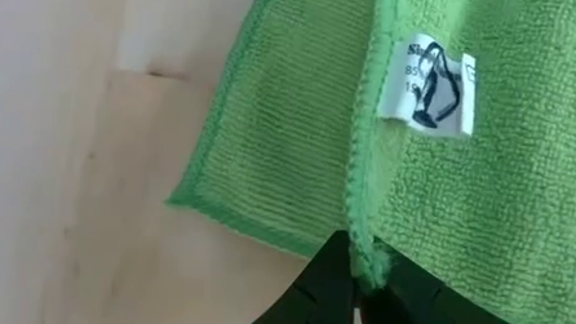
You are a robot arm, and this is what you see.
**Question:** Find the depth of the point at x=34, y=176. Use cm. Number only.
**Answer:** 12.9

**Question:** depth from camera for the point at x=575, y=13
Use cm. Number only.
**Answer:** 11.8

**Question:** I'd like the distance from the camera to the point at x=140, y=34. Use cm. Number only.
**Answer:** 13.6

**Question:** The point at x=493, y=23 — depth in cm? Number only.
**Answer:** 12.3

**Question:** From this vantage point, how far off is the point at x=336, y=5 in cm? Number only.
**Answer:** 12.8

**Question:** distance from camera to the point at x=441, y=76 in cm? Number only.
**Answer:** 11.8

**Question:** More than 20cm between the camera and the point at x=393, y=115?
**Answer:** Nope

